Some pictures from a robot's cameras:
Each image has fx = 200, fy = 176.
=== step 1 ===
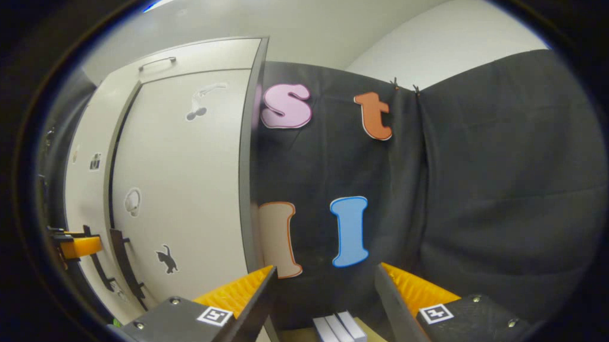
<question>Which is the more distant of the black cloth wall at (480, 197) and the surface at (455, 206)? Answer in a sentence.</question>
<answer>Comparing how far the black cloth wall at (480, 197) and the surface at (455, 206) are from the camera, the farther is the surface at (455, 206).</answer>
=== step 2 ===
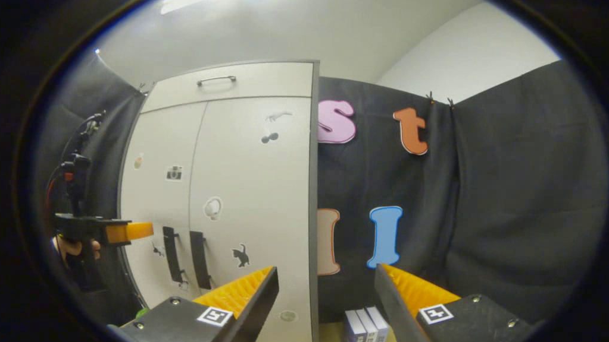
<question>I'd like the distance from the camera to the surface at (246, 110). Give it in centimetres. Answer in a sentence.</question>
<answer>From the lens, the surface at (246, 110) is about 39.2 cm away.</answer>
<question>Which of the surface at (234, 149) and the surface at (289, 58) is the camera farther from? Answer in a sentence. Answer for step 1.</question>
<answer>Between the surface at (234, 149) and the surface at (289, 58), the object deeper in the scene is the surface at (289, 58).</answer>
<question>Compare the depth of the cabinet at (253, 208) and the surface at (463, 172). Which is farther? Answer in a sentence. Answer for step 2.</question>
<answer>From the camera's viewpoint, the farther of the cabinet at (253, 208) and the surface at (463, 172) is the surface at (463, 172).</answer>
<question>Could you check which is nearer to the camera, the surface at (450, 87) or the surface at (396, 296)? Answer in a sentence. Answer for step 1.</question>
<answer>Comparing the surface at (450, 87) with the surface at (396, 296), the nearer to the camera is the surface at (396, 296).</answer>
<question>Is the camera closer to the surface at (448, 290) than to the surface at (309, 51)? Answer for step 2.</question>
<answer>yep</answer>
